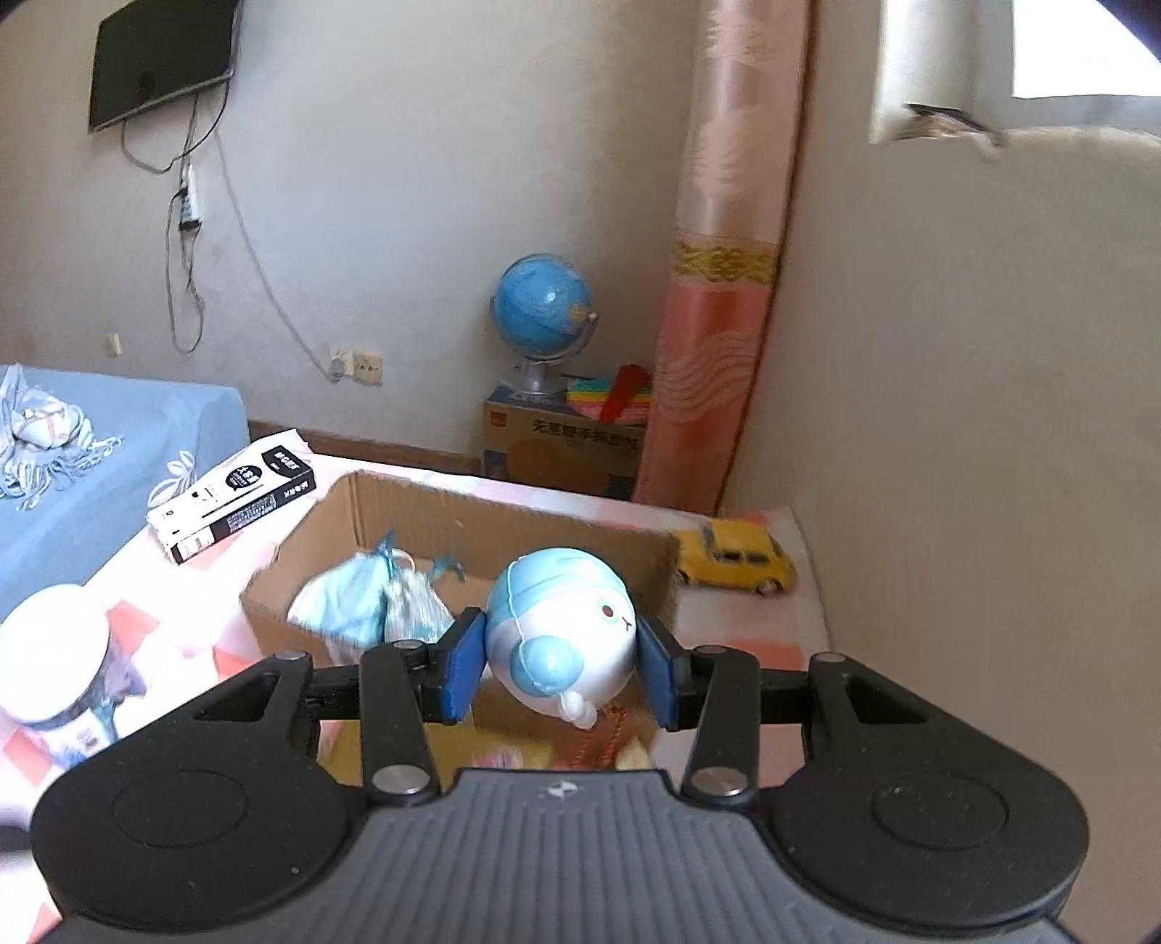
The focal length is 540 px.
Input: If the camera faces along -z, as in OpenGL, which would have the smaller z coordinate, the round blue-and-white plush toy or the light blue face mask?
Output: the light blue face mask
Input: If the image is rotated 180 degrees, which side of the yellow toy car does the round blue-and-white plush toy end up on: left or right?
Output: right
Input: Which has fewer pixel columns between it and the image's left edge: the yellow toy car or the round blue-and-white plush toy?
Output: the round blue-and-white plush toy
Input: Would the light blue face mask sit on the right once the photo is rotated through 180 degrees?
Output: yes
